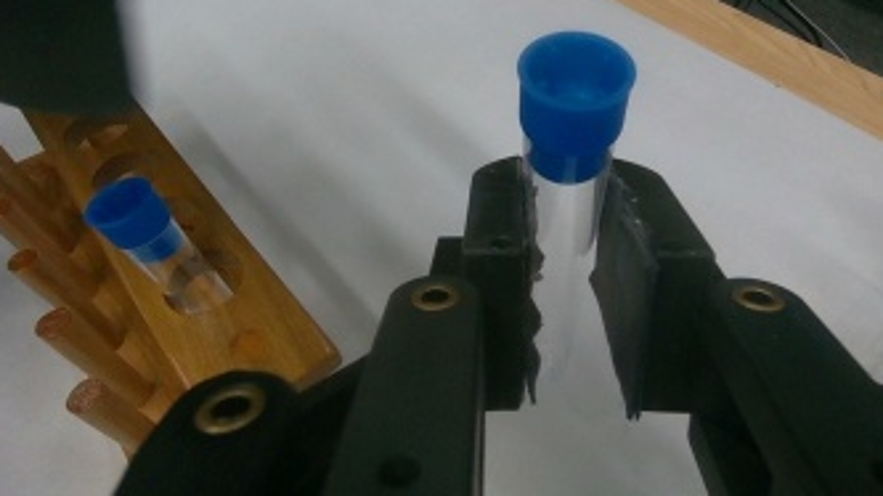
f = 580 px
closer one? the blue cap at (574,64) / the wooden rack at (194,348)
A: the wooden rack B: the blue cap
B

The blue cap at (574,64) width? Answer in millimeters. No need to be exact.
12 millimeters

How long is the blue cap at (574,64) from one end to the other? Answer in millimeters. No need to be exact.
20 millimeters

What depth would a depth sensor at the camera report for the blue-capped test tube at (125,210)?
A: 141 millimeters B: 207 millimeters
A

